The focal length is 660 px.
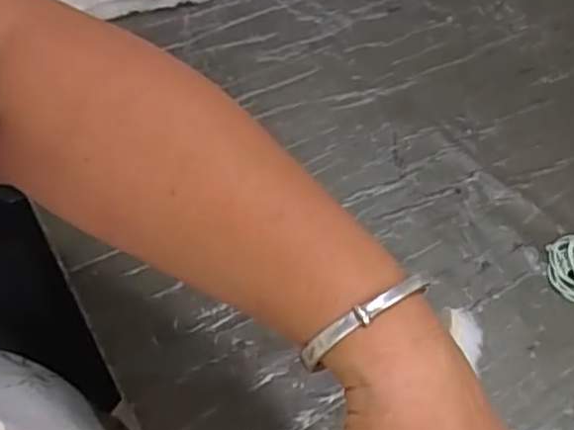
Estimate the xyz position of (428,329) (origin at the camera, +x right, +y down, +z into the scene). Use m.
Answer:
(0.051, 0.041, 0.234)

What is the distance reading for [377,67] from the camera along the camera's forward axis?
2.003 feet

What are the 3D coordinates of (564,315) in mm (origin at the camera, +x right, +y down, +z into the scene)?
(191, 70, 436)

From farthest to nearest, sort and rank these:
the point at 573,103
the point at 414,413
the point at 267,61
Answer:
the point at 267,61, the point at 573,103, the point at 414,413

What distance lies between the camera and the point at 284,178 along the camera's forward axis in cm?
25.5

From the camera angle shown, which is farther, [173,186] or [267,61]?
[267,61]

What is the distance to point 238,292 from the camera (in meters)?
0.253

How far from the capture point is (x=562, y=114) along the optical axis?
0.558 metres

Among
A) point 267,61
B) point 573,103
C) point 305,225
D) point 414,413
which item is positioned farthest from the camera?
point 267,61

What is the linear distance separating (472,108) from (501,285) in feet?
0.605

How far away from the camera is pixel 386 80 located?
1.968ft

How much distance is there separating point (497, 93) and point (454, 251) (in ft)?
0.607

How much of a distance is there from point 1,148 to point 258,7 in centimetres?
43.2

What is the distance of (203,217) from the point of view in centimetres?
25.6

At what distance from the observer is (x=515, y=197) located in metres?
0.505

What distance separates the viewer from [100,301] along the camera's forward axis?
47.3cm

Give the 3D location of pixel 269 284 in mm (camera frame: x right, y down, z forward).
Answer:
(-6, 25, 242)

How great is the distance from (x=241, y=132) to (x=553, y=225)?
1.019ft

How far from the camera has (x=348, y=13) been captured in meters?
0.660

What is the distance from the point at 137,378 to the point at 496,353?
22.9cm

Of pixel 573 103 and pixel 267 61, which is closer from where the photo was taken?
pixel 573 103

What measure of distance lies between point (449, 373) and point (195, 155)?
123 mm

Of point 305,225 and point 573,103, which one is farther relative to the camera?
point 573,103
